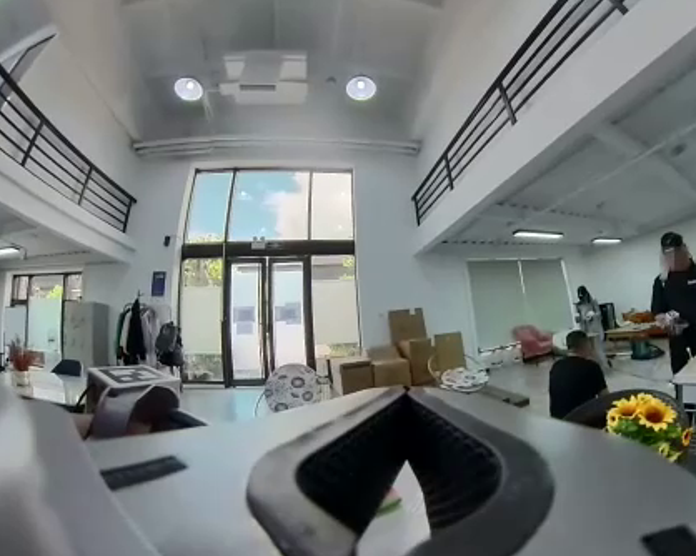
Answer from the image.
Question: Do you think the spot at pixel (483, 62) or the spot at pixel (533, 255) is closer to the camera?
A) the spot at pixel (533, 255)
B) the spot at pixel (483, 62)
Answer: B

Question: Do you think the spot at pixel (488, 94) or the spot at pixel (255, 102) is closer to the camera?
A) the spot at pixel (255, 102)
B) the spot at pixel (488, 94)
Answer: B

Question: What is the depth value of the spot at pixel (200, 307)?
A) 8.04 m
B) 4.54 m
Answer: B

Question: Find the depth of the spot at pixel (407, 168).
A) 9.47 m
B) 4.94 m
Answer: B

Question: What's the depth to the spot at pixel (225, 183)?
A) 2.33 m
B) 4.90 m
Answer: B

Question: Estimate, in the real 3D scene, the distance from the spot at pixel (407, 168) to the spot at pixel (200, 307).
A) 2.36 m
B) 3.38 m
C) 4.85 m
Answer: C

